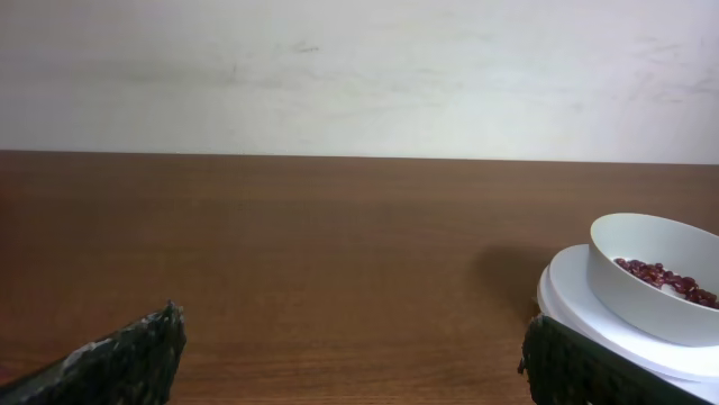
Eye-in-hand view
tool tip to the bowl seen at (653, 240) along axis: 206 millimetres
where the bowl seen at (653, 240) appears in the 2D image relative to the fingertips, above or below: above
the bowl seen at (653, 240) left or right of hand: right
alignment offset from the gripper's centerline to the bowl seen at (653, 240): right 263 millimetres / down 100 millimetres
